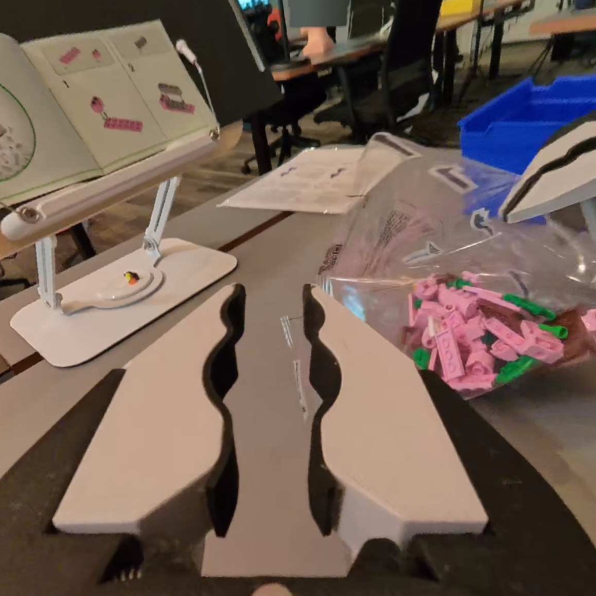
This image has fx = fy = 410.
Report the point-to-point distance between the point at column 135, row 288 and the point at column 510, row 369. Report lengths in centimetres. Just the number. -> 37.1
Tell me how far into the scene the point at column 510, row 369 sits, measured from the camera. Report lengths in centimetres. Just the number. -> 21.5
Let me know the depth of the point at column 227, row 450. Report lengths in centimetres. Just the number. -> 7.4
